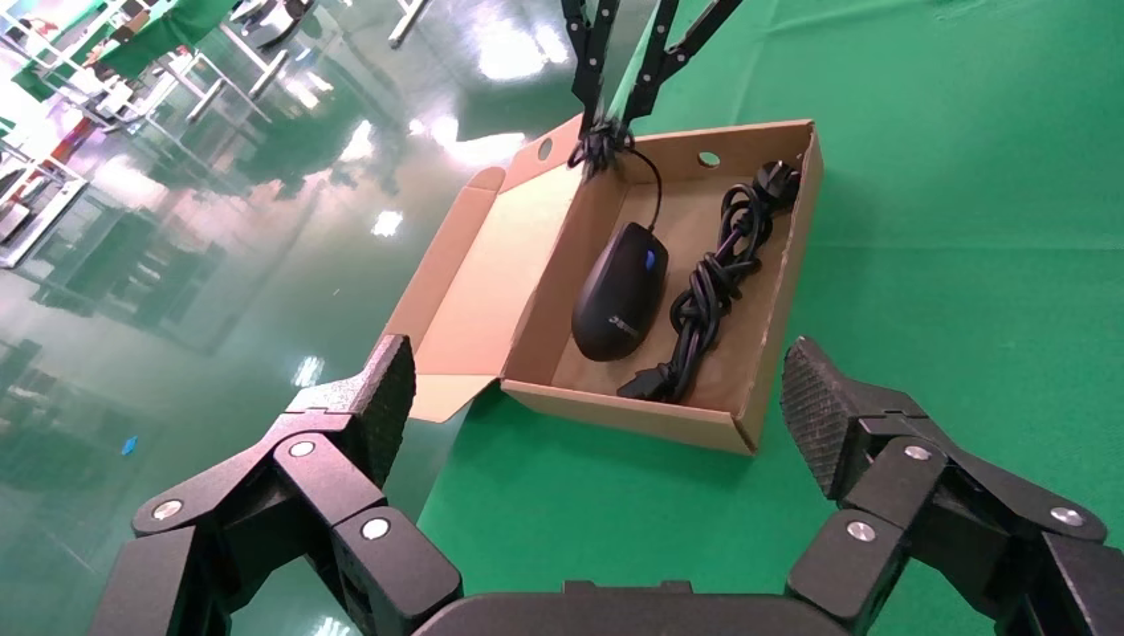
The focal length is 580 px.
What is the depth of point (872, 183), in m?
0.442
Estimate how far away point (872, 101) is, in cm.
48.2
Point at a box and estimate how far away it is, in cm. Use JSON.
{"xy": [481, 312], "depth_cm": 57.7}
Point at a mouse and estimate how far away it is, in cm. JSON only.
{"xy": [622, 290], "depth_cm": 44.2}
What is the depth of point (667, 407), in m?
0.369
